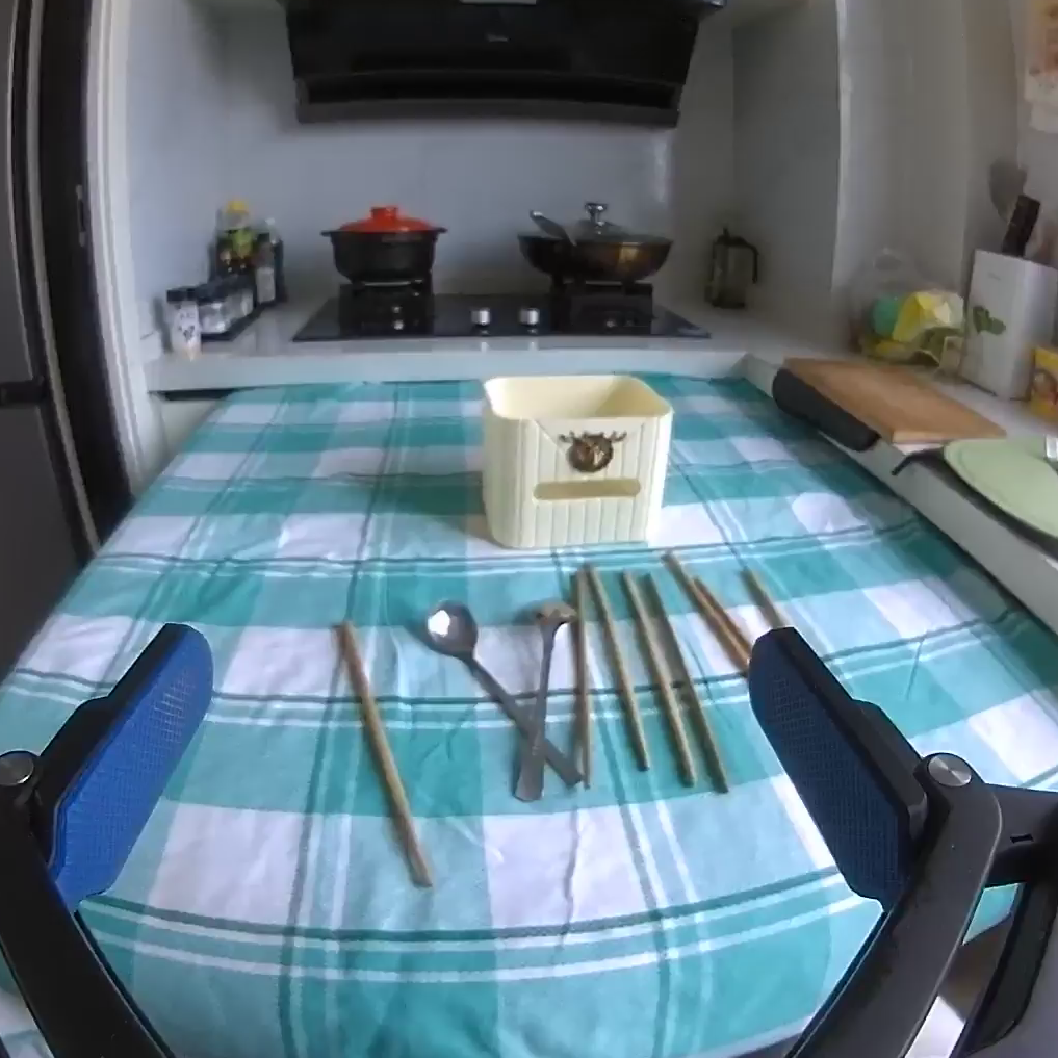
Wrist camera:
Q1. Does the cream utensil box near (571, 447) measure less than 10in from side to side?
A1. yes

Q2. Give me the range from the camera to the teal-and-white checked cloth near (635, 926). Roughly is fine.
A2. 24cm

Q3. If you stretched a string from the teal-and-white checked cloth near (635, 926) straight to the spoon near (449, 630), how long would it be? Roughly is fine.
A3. 25cm

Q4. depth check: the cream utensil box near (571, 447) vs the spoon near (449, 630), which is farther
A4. the cream utensil box

